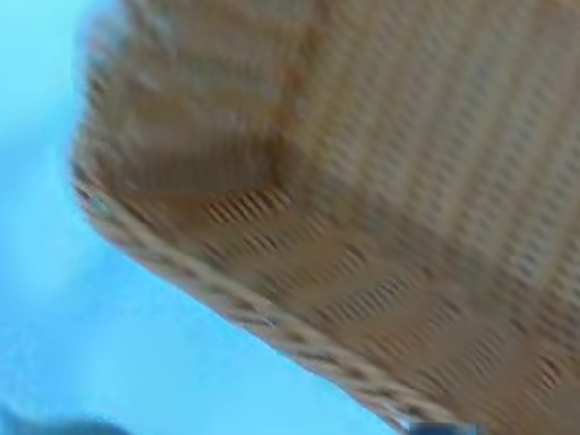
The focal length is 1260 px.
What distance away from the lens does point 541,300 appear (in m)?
0.545

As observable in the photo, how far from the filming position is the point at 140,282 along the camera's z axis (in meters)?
0.659

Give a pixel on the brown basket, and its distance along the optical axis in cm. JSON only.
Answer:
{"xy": [562, 175], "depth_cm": 54.4}

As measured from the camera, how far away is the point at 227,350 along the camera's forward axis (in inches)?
24.95

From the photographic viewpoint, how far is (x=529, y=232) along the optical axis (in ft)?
1.801

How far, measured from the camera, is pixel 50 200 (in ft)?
2.248

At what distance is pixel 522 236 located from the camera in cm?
55.0

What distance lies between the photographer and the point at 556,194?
545 millimetres
